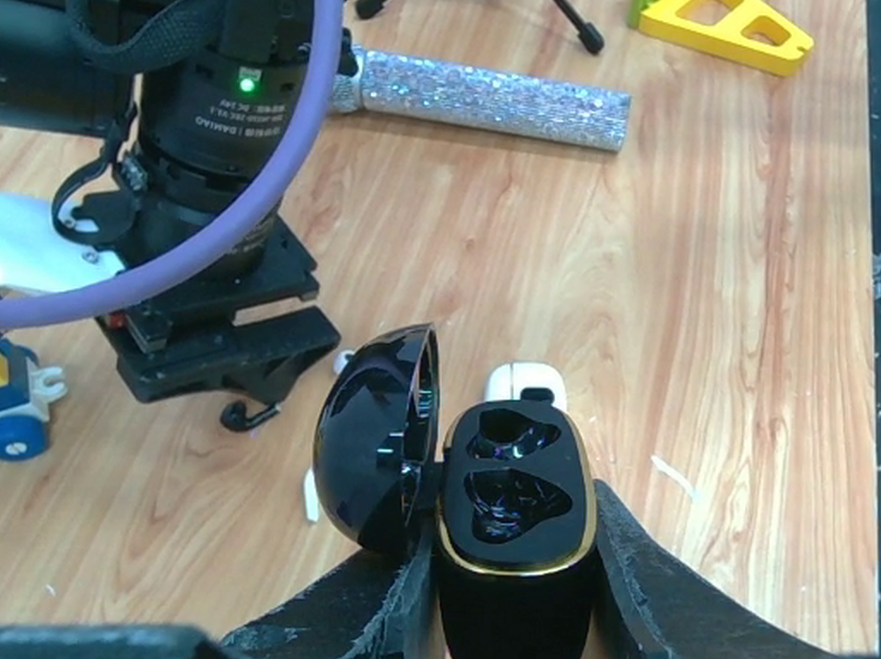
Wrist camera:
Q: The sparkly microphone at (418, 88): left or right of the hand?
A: left
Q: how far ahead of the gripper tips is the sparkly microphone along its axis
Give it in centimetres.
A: around 41.0cm
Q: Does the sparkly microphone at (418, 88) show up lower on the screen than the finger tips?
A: no
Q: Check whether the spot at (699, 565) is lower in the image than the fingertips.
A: yes
